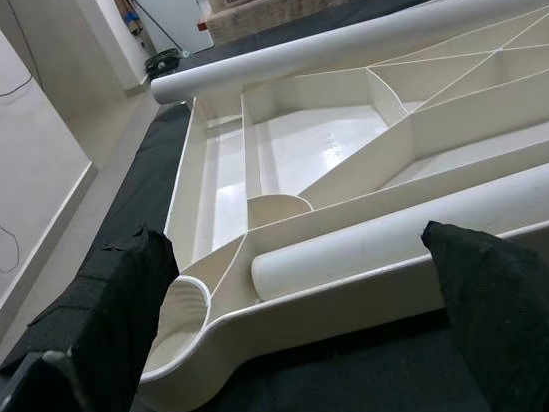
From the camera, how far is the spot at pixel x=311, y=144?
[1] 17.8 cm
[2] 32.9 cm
[2]

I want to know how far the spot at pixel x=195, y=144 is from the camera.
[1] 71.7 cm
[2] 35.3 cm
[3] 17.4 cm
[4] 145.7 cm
[2]

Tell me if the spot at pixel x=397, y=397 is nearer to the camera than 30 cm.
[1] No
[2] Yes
[2]

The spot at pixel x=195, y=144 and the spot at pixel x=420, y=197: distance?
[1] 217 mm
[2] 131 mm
[1]

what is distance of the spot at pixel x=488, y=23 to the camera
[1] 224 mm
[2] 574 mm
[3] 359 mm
[3]

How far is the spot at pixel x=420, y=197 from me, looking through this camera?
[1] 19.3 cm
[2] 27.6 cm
[1]

